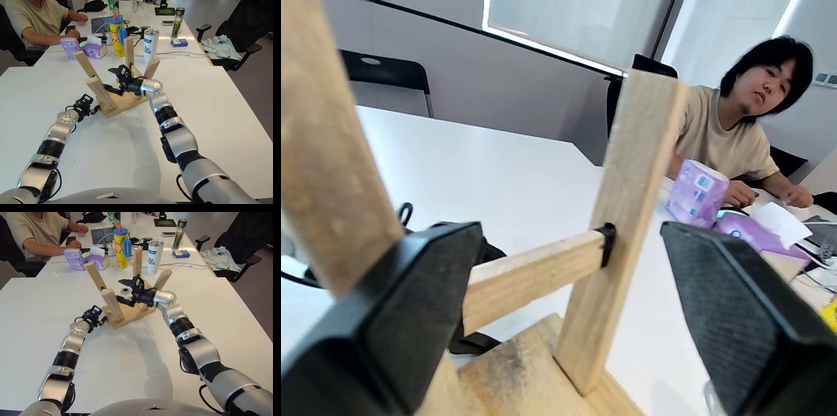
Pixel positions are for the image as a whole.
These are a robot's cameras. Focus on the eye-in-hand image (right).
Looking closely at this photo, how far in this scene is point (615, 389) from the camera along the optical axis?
20.7 centimetres

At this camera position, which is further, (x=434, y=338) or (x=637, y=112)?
(x=637, y=112)

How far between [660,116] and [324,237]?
149mm

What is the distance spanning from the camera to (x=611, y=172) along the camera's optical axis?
0.545 ft

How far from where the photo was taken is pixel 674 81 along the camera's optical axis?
136 millimetres

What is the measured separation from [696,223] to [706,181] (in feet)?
0.273

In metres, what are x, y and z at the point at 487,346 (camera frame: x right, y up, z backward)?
(-0.061, -0.102, -0.213)

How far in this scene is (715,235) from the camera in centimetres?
7.6

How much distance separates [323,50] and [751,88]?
3.486 ft

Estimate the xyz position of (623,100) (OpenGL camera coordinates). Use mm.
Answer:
(36, 70, -154)

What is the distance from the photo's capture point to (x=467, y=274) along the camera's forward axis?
0.087 m

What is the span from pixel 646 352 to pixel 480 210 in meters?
0.290

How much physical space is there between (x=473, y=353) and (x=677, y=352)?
7.91 inches

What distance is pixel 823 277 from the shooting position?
1.674ft

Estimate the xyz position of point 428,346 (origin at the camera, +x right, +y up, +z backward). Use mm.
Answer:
(-34, -32, -68)

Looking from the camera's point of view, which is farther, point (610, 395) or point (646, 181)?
point (610, 395)

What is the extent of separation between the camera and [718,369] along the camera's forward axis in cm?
6.7

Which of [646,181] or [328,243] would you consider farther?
[646,181]

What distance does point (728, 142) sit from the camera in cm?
93.1

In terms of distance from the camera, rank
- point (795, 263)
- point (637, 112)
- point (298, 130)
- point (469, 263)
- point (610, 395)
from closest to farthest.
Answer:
point (298, 130) → point (469, 263) → point (637, 112) → point (610, 395) → point (795, 263)

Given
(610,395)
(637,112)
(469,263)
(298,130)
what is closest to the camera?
(298,130)

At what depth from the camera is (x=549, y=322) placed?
0.241m

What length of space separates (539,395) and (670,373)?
5.32 inches
